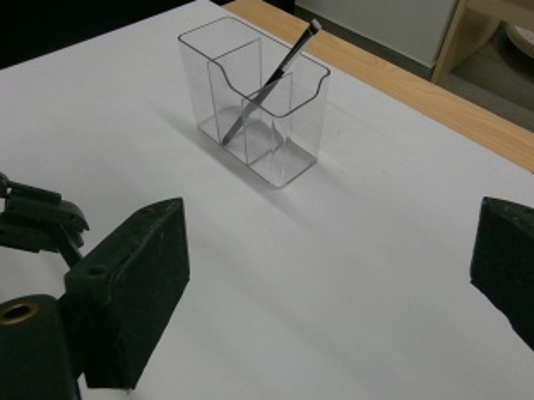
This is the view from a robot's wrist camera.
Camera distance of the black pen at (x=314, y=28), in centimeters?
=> 29 cm
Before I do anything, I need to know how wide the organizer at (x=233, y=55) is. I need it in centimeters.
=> 14 cm
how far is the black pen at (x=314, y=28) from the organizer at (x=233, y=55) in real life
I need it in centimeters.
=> 8 cm
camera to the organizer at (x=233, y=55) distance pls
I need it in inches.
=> 13 in
